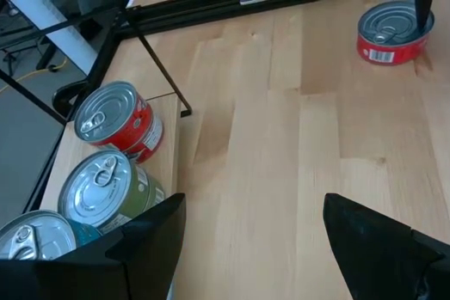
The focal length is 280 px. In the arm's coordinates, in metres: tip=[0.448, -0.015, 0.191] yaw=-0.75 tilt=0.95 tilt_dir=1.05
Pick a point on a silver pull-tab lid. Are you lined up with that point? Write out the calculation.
Silver pull-tab lid: pixel (103, 175)
Where the gripper would land if it went straight down: (305, 281)
Gap right in the image ~ -0.173 m
Gap up in the image ~ 0.089 m
Image right, in the arm's axes = (cos(yaw), sin(yaw)) = (cos(-0.75), sin(-0.75)) = (0.732, -0.682)
Image up, in the arm's axes = (-sin(yaw), cos(yaw)) = (0.682, 0.732)
Move = gap right * image right + gap up * image up = -0.173 * (0.732, -0.682) + 0.089 * (0.682, 0.732) = (-0.066, 0.183) m
Goal = tip + move = (0.448, -0.015) + (-0.066, 0.183) = (0.382, 0.168) m
Distance to move = sqrt((-0.066)**2 + 0.183**2) = 0.195 m
Lined up (within 0.02 m)? 0.195 >= 0.02, so no
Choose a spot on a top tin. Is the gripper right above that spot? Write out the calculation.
Top tin: pixel (388, 27)
Where the gripper would land if it went straight down: (305, 281)
Gap right in the image ~ 0.148 m
Gap up in the image ~ 0.289 m
Image right, in the arm's axes = (cos(yaw), sin(yaw)) = (cos(-0.75), sin(-0.75)) = (0.732, -0.682)
Image up, in the arm's axes = (-sin(yaw), cos(yaw)) = (0.682, 0.732)
Move = gap right * image right + gap up * image up = 0.148 * (0.732, -0.682) + 0.289 * (0.682, 0.732) = (0.305, 0.111) m
Goal = tip + move = (0.448, -0.015) + (0.305, 0.111) = (0.753, 0.096) m
Distance to move = sqrt(0.305**2 + 0.111**2) = 0.325 m
Lined up (within 0.02 m)? 0.325 >= 0.02, so no
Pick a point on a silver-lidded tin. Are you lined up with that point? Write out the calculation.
Silver-lidded tin: pixel (40, 235)
Where the gripper would land if it went straight down: (305, 281)
Gap right in the image ~ -0.154 m
Gap up in the image ~ 0.011 m
Image right, in the arm's axes = (cos(yaw), sin(yaw)) = (cos(-0.75), sin(-0.75)) = (0.732, -0.682)
Image up, in the arm's axes = (-sin(yaw), cos(yaw)) = (0.682, 0.732)
Move = gap right * image right + gap up * image up = -0.154 * (0.732, -0.682) + 0.011 * (0.682, 0.732) = (-0.105, 0.113) m
Goal = tip + move = (0.448, -0.015) + (-0.105, 0.113) = (0.343, 0.098) m
Distance to move = sqrt((-0.105)**2 + 0.113**2) = 0.154 m
Lined up (within 0.02 m)? 0.154 >= 0.02, so no
